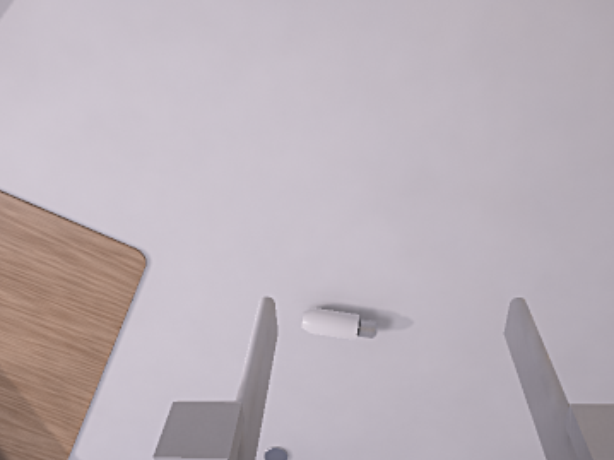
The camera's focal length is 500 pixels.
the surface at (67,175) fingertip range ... 26.9 cm
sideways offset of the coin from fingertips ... left 7.2 cm
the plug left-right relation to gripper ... left
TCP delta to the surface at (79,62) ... left 17.5 cm; up 1.9 cm; forward 18.9 cm
